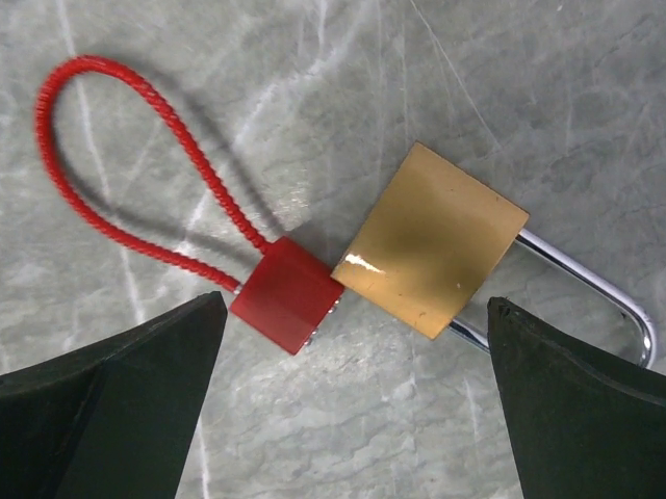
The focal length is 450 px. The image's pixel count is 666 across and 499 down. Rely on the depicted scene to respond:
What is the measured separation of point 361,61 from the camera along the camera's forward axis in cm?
15.3

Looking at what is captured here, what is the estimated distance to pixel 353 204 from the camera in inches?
6.60

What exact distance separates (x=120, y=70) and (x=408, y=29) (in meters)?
0.104

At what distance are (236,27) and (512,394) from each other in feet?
0.487

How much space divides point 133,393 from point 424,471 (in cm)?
14.2

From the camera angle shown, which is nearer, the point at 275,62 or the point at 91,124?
the point at 275,62

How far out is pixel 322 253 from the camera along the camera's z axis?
0.176 m

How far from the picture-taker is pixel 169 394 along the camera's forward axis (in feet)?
0.374

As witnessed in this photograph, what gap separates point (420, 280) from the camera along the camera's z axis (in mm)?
153

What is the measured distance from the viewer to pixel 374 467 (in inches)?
7.81

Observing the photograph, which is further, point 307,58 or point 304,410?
point 304,410

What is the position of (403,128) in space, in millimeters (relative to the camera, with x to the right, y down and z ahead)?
(25, -42, 156)

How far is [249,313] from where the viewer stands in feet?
0.550

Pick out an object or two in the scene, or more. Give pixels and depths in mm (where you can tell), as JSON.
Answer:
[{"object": "tabletop", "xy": [647, 125], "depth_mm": 138}, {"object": "red cable lock", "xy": [284, 293]}, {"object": "brass padlock", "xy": [430, 256], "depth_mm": 150}]

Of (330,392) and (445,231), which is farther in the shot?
(330,392)

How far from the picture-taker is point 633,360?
0.159 m

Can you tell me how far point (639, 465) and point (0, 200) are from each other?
23.9cm

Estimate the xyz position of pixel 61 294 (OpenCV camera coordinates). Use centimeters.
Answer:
(-12.0, 2.0, 21.0)
